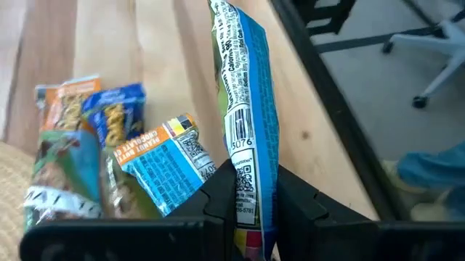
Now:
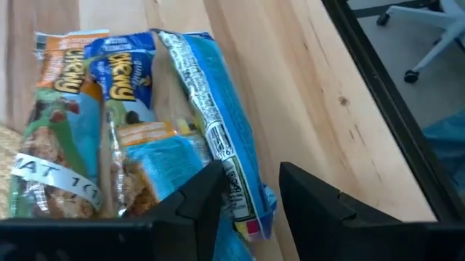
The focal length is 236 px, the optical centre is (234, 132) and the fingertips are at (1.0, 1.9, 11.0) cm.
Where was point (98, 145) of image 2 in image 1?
[98, 174]
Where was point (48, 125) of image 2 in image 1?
[54, 160]
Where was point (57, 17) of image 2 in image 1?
[55, 65]
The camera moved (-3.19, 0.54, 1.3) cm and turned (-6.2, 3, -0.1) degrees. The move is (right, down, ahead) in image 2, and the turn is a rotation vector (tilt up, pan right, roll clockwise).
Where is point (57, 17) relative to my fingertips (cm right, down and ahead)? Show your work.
Match in image 1: (55, 65)
Lens distortion: small
Without the rotation = (55, 65) rotated by (6.2, -3, 0.1) degrees = (27, 32)
Shift in x = 27 - 57 = -30 px
Pixels from centre = 27 - 234 = -207 px
Depth = (focal length * move right - pixels from centre * move ahead) / shift = (236 * (-3.19) - (-207) * 1.3) / (-30) = (-752.84 - (-269.1)) / (-30) = -483.74 / (-30) = 16.1 cm
Right of the camera: about -12.3 cm
Down from the camera: about -8.0 cm
From the fingertips = (right, down, depth) - fingertips = (-12.3, -8.0, 16.1) - (1.0, 1.9, 11.0) = (-13.3, -9.9, 5.1) cm
Would closing now pinch that exact spot? no
